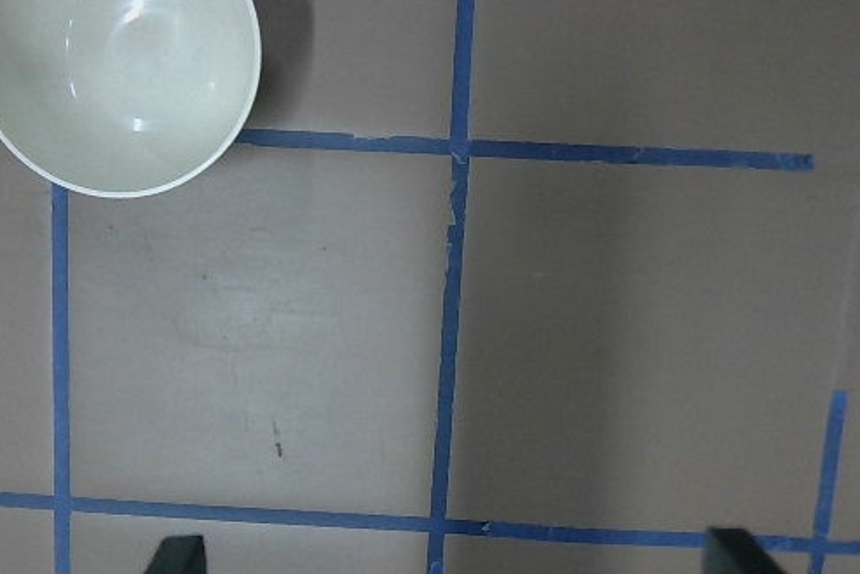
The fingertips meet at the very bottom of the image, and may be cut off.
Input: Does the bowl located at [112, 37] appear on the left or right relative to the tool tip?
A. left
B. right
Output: A
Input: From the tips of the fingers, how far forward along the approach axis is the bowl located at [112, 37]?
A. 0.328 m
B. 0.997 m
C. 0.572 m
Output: A
